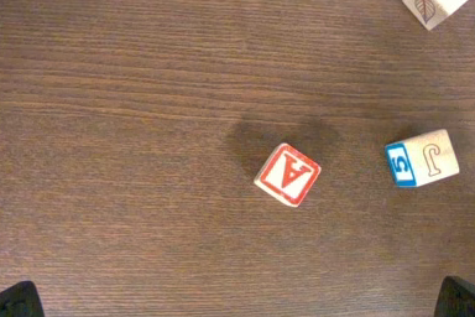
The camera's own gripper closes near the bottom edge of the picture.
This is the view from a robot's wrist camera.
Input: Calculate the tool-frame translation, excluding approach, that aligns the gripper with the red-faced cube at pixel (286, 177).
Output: You'd move 2.8 centimeters to the right and 4.8 centimeters down.
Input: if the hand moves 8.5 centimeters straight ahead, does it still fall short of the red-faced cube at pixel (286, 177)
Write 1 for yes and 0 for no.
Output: 1
